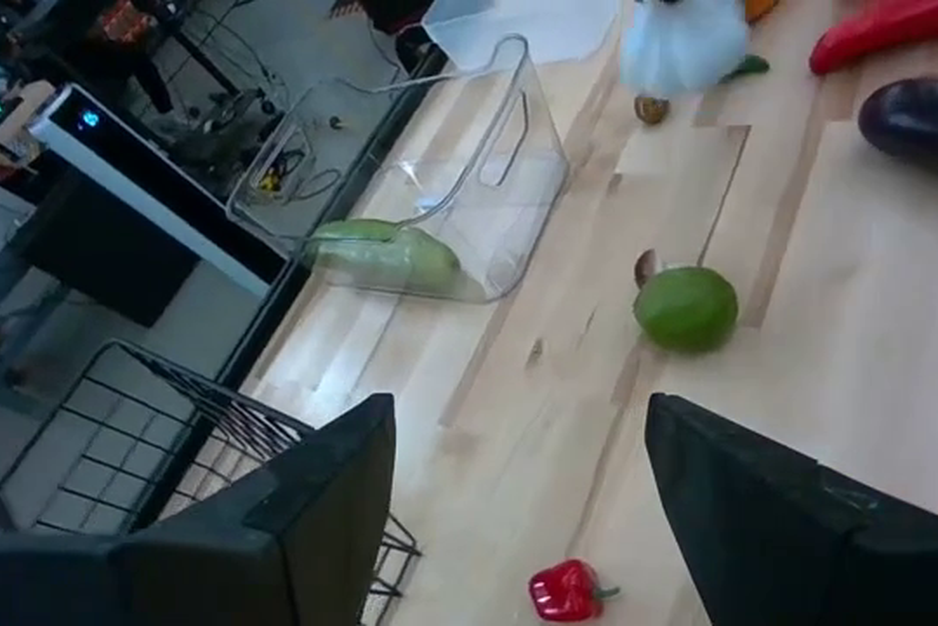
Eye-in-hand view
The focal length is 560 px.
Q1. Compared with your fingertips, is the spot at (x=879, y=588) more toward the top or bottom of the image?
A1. Bottom

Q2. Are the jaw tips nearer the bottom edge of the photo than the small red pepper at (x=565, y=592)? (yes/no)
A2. No

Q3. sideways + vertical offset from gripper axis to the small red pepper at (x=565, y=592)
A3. Right: 3.4 cm, then down: 15.7 cm

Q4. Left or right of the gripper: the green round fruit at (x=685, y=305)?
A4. Right

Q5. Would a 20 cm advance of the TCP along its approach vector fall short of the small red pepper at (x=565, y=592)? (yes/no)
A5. No

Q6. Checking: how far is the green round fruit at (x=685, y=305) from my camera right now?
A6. About 29.4 cm

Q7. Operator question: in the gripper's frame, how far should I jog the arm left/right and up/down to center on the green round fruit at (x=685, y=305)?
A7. Right: 10.1 cm, then down: 3.9 cm

